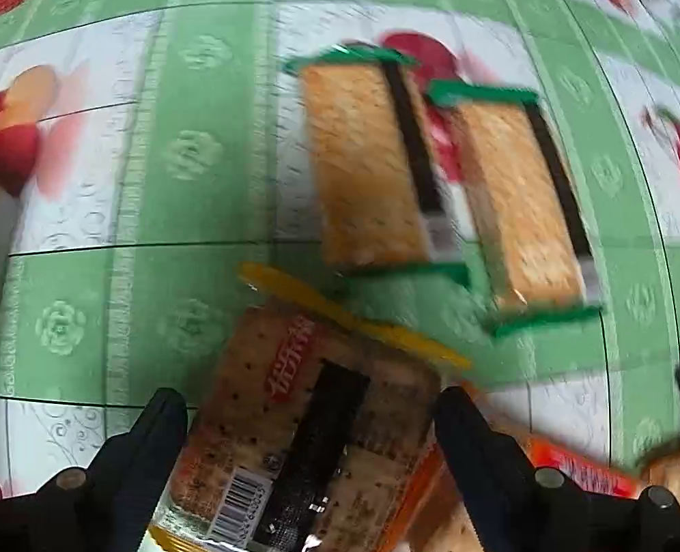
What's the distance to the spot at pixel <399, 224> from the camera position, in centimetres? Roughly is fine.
14 centimetres

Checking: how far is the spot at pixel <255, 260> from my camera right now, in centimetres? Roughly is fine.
15 centimetres

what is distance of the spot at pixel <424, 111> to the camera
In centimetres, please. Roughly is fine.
15 centimetres

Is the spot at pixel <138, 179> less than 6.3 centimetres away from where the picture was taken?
no

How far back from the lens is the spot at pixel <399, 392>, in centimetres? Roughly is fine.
12 centimetres

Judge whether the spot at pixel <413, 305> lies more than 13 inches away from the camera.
no

